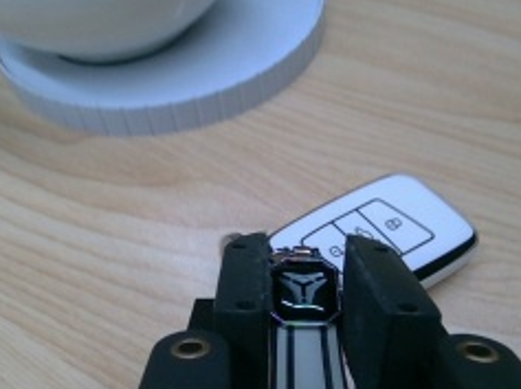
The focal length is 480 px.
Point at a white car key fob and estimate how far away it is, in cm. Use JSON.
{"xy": [392, 209], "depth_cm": 15.9}
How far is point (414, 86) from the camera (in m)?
0.216
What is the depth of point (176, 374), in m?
0.066
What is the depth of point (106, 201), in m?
0.188
